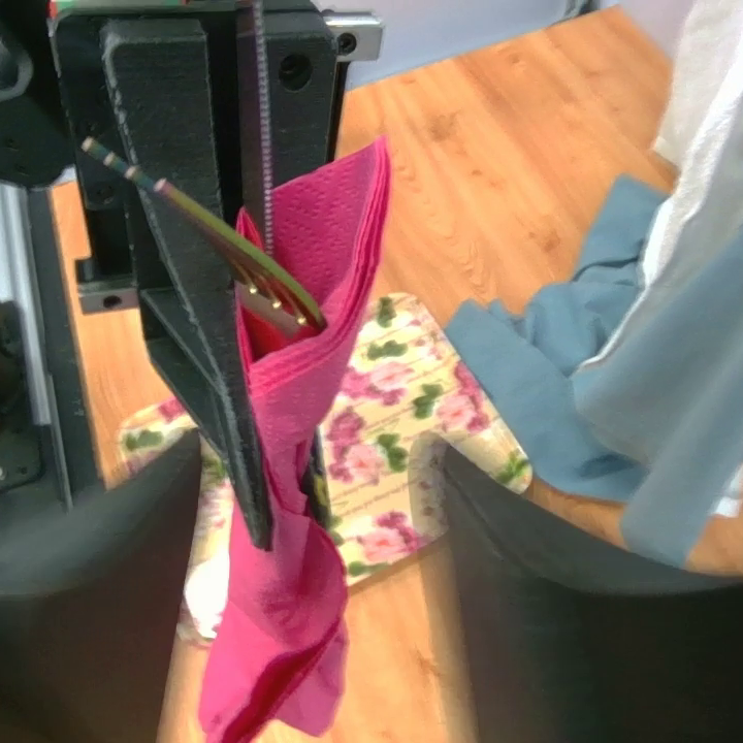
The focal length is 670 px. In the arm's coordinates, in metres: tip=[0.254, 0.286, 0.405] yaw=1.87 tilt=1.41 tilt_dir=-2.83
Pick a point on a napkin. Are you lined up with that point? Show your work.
Napkin: at (300, 620)
Spot straight below the gripper: (320, 476)
Error right in the picture ~ -0.008 m
Error up in the picture ~ -0.028 m
Picture right, in the arm's axes = (cos(yaw), sin(yaw)) = (cos(1.87), sin(1.87)) = (-0.295, 0.956)
Picture up, in the arm's axes = (-sin(yaw), cos(yaw)) = (-0.956, -0.295)
Move = error right * picture right + error up * picture up = -0.008 * (-0.295, 0.956) + (-0.028) * (-0.956, -0.295) = (0.029, 0.001) m
New position = tip + move = (0.254, 0.286) + (0.029, 0.001) = (0.283, 0.287) m
Length of the move = sqrt(0.029**2 + 0.001**2) = 0.029 m
Lined up (within 0.02 m)? 0.029 >= 0.02, so no
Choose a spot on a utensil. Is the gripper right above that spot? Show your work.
Utensil: at (262, 287)
Spot straight below the gripper: (320, 476)
Error right in the picture ~ -0.011 m
Error up in the picture ~ 0.034 m
Picture right, in the arm's axes = (cos(yaw), sin(yaw)) = (cos(1.87), sin(1.87)) = (-0.295, 0.956)
Picture up, in the arm's axes = (-sin(yaw), cos(yaw)) = (-0.956, -0.295)
Move = error right * picture right + error up * picture up = -0.011 * (-0.295, 0.956) + 0.034 * (-0.956, -0.295) = (-0.029, -0.021) m
New position = tip + move = (0.254, 0.286) + (-0.029, -0.021) = (0.225, 0.265) m
Length of the move = sqrt((-0.029)**2 + (-0.021)**2) = 0.036 m
Lined up (within 0.02 m)? 0.036 >= 0.02, so no
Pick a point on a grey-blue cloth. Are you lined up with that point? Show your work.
Grey-blue cloth: at (535, 372)
Spot straight below the gripper: (320, 476)
Error right in the picture ~ 0.149 m
Error up in the picture ~ 0.203 m
Picture right, in the arm's axes = (cos(yaw), sin(yaw)) = (cos(1.87), sin(1.87)) = (-0.295, 0.956)
Picture up, in the arm's axes = (-sin(yaw), cos(yaw)) = (-0.956, -0.295)
Move = error right * picture right + error up * picture up = 0.149 * (-0.295, 0.956) + 0.203 * (-0.956, -0.295) = (-0.238, 0.083) m
New position = tip + move = (0.254, 0.286) + (-0.238, 0.083) = (0.016, 0.369) m
Length of the move = sqrt((-0.238)**2 + 0.083**2) = 0.252 m
Lined up (within 0.02 m)? 0.252 >= 0.02, so no
